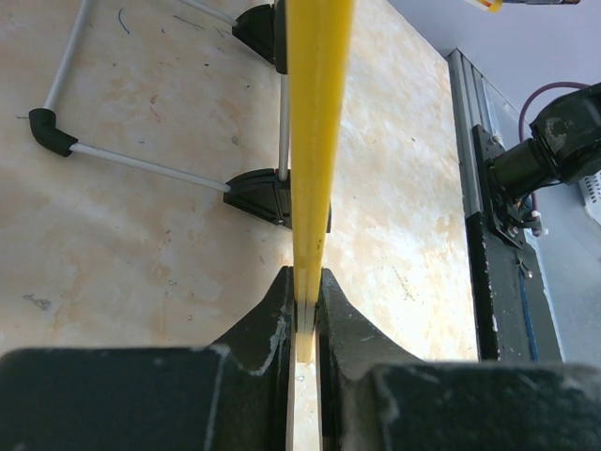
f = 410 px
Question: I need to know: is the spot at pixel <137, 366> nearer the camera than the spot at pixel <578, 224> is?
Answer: Yes

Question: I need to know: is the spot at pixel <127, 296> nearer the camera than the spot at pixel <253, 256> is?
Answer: Yes

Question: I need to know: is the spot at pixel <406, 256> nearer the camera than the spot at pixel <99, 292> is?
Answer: No

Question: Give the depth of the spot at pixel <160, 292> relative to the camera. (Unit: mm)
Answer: 198mm

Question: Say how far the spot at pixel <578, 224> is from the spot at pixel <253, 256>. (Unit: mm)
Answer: 702mm

